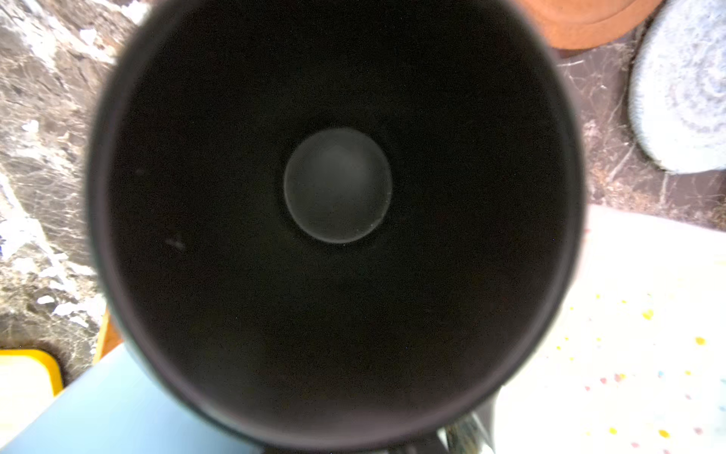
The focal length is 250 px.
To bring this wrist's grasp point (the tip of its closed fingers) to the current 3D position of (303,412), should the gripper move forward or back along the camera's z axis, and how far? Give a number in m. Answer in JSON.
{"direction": "back", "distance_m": 0.040}

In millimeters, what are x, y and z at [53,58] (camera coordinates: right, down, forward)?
(-143, -75, 120)

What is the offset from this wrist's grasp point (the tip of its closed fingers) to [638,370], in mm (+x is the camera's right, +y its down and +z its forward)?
(112, 3, 5)

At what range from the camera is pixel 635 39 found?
0.140 metres

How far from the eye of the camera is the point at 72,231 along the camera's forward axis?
14.0 cm

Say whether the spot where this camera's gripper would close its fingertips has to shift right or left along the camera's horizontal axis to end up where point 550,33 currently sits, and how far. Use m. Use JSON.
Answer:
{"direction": "right", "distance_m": 0.097}

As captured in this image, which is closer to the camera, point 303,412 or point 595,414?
point 303,412

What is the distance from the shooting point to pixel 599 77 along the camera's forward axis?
5.65 inches

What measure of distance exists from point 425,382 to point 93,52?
0.626 ft

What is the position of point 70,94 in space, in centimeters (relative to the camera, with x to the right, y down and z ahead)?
(-13.9, -6.1, 12.4)

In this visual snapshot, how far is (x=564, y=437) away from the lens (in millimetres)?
100

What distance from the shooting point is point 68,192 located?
0.443 ft

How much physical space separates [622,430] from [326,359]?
0.118 metres

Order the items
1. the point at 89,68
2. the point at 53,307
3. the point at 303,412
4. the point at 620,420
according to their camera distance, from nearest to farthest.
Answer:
the point at 303,412
the point at 620,420
the point at 89,68
the point at 53,307

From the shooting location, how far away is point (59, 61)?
121 mm

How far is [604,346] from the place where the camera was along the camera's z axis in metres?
0.110

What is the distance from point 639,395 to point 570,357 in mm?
22

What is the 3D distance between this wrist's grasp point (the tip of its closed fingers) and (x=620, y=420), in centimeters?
10.5

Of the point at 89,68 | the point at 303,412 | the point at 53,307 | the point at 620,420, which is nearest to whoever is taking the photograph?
the point at 303,412

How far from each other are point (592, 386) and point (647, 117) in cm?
14.3

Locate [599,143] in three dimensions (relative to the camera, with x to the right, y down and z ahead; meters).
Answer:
(0.148, -0.047, 0.153)

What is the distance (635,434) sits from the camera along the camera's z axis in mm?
94

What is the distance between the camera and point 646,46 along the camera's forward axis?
137mm

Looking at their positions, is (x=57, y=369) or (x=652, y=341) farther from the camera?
(x=57, y=369)

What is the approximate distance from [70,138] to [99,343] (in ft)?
0.342

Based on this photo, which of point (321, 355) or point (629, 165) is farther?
point (629, 165)
